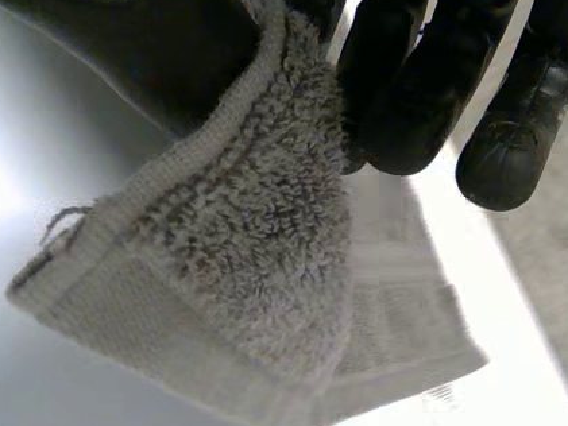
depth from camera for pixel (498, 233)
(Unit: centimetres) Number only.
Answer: 58.9
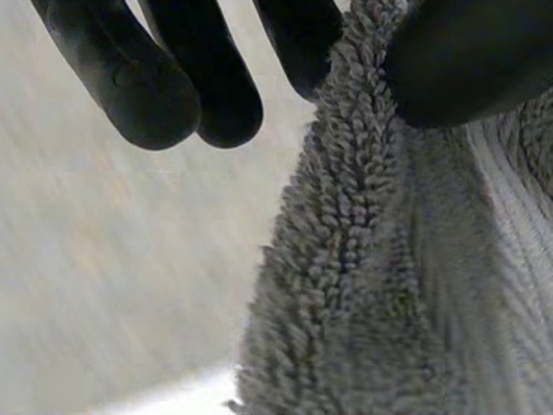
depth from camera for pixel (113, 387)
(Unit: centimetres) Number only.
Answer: 57.8
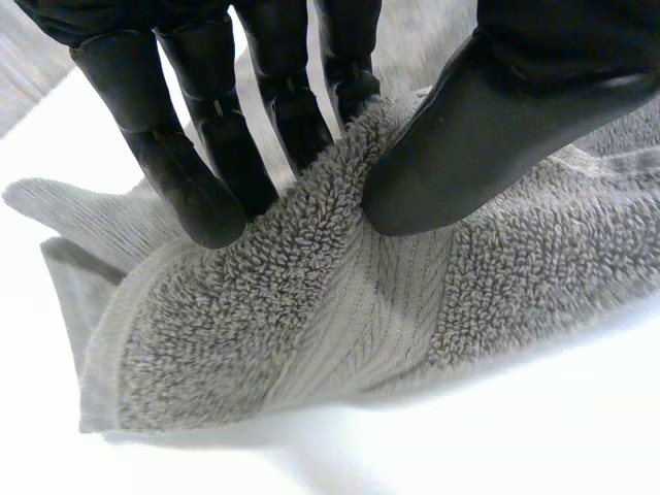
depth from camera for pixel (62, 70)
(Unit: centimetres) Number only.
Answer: 56.0
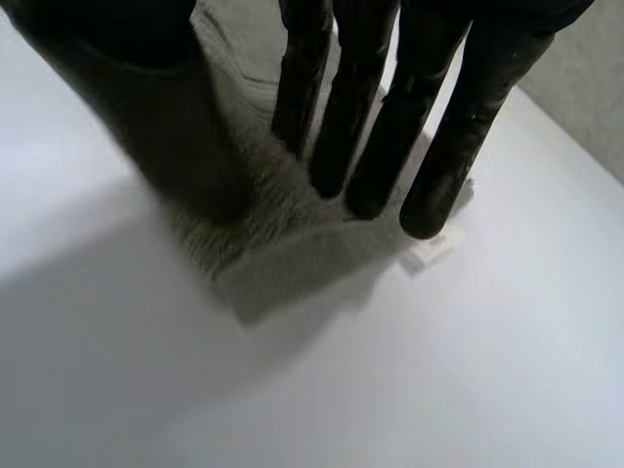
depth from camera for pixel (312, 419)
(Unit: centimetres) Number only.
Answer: 16.9
